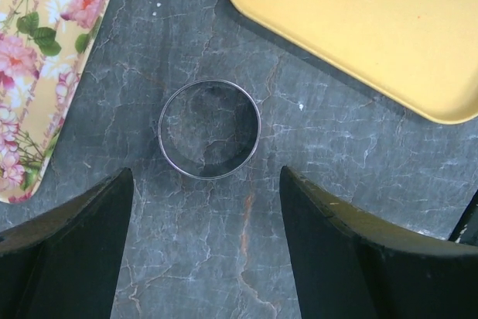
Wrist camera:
1. lateral delta fingertips to the yellow board at pixel (412,15)
(Unit: centimetres) Roughly is fine. Use signs: + is right.
15
2. 6.4 centimetres forward along the gripper axis — would that still leave it short of the yellow board at pixel (412,15)?
Yes.
